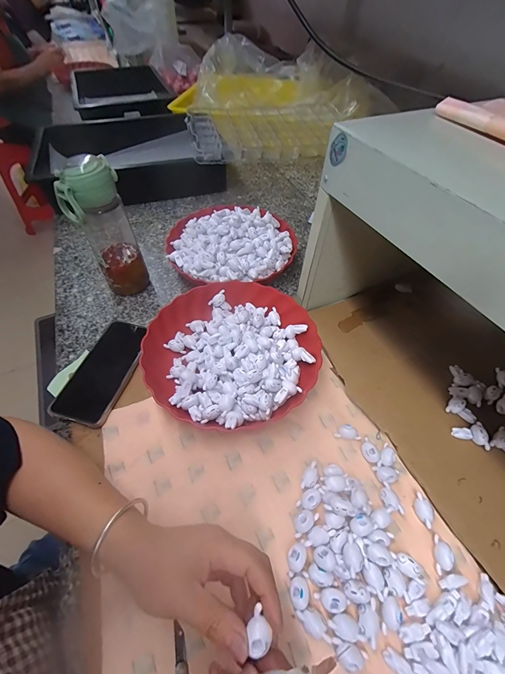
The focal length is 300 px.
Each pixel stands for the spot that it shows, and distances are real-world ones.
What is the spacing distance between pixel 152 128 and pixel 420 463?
1013mm

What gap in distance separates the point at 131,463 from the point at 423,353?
43.0 centimetres

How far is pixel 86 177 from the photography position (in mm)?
368

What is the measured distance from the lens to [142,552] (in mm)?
229

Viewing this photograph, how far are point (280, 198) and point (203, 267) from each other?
36.4cm

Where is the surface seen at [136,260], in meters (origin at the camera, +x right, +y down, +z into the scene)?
(-0.190, -0.125, 0.489)

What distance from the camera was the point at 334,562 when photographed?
287 millimetres

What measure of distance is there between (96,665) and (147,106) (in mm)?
1171

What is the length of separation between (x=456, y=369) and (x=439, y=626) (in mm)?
294

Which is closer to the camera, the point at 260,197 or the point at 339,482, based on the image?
the point at 339,482

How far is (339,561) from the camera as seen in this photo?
296 millimetres

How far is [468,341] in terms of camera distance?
44.6 cm

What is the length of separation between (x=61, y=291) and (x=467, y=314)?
0.684m

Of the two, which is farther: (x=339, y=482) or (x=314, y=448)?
(x=314, y=448)

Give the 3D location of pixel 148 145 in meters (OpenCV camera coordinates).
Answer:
(-0.301, -0.552, 0.857)

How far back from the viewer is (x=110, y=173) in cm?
39.2

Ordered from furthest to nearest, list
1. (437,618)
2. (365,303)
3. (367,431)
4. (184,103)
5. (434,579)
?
(184,103) > (365,303) > (367,431) > (434,579) > (437,618)

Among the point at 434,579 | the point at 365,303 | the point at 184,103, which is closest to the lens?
the point at 434,579

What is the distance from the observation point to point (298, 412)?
0.405 m

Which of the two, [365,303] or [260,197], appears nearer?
[365,303]

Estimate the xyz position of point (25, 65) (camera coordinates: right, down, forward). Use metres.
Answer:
(-0.937, -1.119, 1.228)

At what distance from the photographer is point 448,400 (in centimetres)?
39.8

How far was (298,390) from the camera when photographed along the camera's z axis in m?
0.390
